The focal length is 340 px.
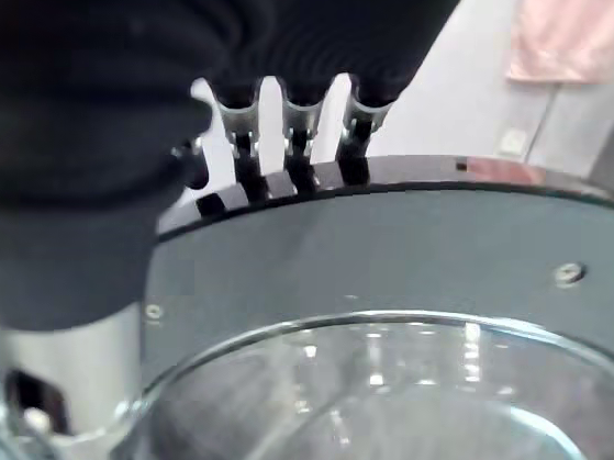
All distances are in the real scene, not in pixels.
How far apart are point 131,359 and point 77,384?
0.012m

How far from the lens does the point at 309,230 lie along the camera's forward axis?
13.8 centimetres

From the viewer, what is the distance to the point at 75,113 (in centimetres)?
5.0

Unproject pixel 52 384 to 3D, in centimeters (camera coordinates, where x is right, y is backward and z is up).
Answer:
(-5.9, -7.4, -3.6)

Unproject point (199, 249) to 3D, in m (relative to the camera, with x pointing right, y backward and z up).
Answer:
(-0.044, -0.140, -0.008)

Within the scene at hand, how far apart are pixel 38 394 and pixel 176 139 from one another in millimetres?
69

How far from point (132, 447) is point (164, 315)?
95 millimetres

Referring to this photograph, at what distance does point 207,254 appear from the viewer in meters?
0.141

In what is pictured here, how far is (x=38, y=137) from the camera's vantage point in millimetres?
49

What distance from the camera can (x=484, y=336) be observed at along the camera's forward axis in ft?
0.568

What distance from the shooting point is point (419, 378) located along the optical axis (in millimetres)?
194

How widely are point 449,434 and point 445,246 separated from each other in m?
0.135

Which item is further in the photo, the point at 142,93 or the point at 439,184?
the point at 439,184

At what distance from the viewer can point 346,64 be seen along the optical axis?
0.277 ft

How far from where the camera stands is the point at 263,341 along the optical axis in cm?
17.2

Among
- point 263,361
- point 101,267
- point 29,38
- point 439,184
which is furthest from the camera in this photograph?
point 263,361

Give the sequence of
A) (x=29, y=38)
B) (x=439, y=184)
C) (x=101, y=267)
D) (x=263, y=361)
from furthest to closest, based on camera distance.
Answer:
(x=263, y=361) → (x=439, y=184) → (x=101, y=267) → (x=29, y=38)

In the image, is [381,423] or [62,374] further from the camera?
[381,423]

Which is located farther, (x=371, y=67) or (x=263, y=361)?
(x=263, y=361)

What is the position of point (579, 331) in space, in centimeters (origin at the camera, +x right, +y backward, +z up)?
(12.3, -15.8, -4.6)

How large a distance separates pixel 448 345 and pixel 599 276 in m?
0.071

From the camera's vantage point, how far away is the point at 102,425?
8.4 cm

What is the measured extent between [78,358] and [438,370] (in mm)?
179
